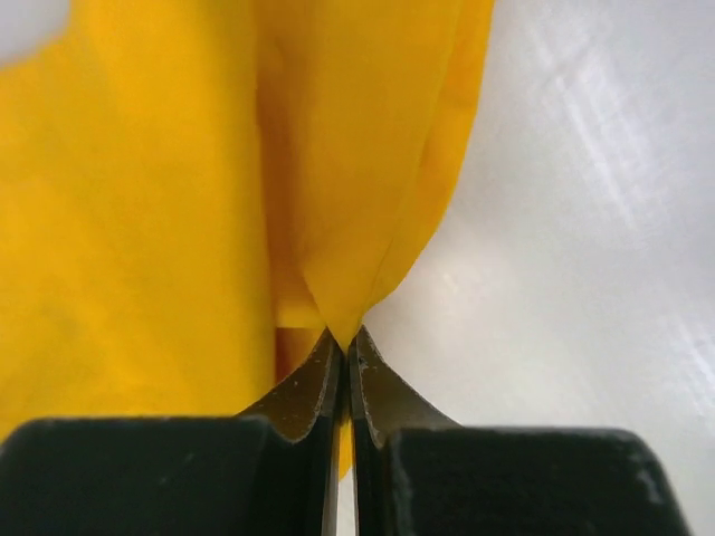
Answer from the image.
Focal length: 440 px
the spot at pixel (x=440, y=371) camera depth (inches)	7.5
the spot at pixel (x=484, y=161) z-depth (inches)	5.8
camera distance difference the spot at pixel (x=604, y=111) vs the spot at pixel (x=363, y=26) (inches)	1.1
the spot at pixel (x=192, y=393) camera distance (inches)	7.7
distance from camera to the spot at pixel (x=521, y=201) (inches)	6.0
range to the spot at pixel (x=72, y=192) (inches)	6.3
